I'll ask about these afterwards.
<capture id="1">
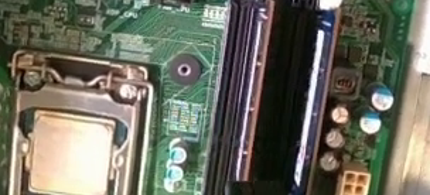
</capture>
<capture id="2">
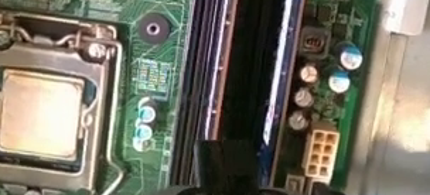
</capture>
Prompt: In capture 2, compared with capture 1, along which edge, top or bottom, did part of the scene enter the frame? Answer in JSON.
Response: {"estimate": "bottom"}

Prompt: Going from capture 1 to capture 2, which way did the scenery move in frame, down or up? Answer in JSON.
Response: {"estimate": "up"}

